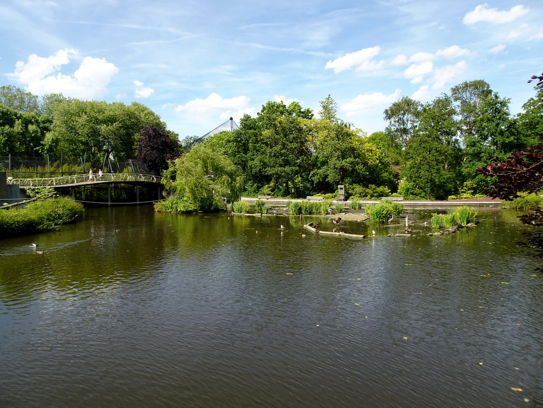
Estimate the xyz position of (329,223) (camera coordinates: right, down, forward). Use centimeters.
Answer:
(423, 145, 2641)

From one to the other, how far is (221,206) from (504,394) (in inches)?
1181

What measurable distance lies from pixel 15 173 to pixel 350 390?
1691 inches

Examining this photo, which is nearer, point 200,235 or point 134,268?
point 134,268

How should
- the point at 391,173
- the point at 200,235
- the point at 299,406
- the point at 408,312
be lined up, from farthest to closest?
the point at 391,173
the point at 200,235
the point at 408,312
the point at 299,406

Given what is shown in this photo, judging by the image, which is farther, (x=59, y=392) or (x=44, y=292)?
(x=44, y=292)

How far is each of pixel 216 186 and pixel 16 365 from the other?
90.0 ft

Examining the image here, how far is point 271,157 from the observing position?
5175 cm

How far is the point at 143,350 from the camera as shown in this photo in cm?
791

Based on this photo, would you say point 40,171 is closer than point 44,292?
No

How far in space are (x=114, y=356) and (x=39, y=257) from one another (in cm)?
1083

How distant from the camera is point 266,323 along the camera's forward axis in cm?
923

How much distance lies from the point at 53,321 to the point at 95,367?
3.02 meters

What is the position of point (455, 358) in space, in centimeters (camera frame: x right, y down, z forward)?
(374, 314, 739)

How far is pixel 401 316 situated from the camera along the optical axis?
9.45 meters

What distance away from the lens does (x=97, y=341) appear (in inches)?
328

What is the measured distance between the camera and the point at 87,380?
6.87 metres

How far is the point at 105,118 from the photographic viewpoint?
1981 inches

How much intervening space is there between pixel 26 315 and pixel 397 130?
2632 inches

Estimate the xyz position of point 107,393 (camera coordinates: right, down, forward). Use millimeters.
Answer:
(-2917, 3370, 6469)

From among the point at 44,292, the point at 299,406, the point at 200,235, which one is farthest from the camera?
the point at 200,235

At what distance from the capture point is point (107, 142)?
52125 mm

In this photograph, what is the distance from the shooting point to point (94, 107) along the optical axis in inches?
2000
